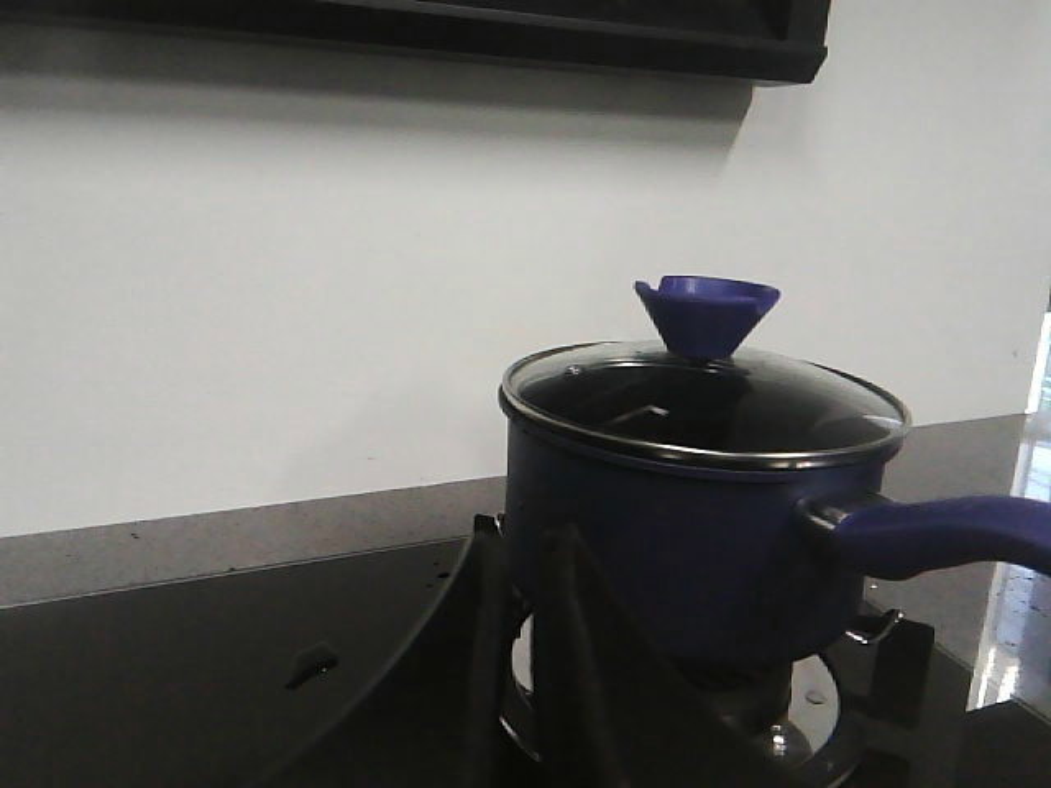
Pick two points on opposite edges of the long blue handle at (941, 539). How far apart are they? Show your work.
Physical size: about 2.1 cm
Edge pixels: (941, 500), (942, 566)
Apparent size = sqrt((942 - 941)^2 + (566 - 500)^2) = 66 px
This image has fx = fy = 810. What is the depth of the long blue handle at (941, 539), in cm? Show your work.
Depth = focal length * physical size / apparent size = 810 * 2.1 / 66 = 25.8 cm
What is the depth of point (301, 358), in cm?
54.5
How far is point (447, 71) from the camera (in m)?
0.529
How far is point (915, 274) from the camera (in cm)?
73.2
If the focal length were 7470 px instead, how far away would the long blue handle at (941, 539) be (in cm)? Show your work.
Depth = focal length * physical size / apparent size = 7470 * 2.1 / 66 = 237.7 cm
